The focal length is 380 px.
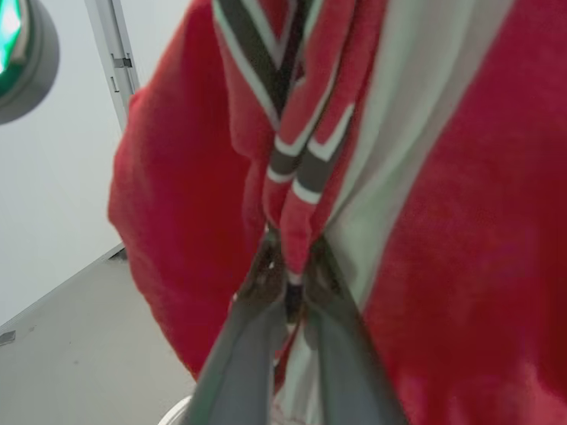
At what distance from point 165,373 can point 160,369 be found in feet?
0.048

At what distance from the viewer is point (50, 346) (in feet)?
2.532

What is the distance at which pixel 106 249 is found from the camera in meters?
0.899

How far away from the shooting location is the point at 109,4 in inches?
32.81

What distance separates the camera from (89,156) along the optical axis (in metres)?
0.817

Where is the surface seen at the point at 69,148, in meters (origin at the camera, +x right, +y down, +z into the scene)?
(-0.448, -0.133, 0.772)

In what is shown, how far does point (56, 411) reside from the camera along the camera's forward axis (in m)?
0.640

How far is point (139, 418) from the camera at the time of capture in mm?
617

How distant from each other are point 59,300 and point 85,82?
515 mm

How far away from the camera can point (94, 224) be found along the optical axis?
85.8 centimetres

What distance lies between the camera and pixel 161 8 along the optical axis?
81.1 cm

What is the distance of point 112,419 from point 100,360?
142 mm

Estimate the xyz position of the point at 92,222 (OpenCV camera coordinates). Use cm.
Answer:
(-44.0, 2.4, 85.3)

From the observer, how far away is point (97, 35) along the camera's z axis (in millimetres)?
781

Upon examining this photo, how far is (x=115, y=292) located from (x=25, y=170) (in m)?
0.357

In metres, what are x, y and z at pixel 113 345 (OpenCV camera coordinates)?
(-0.349, 0.273, 0.761)
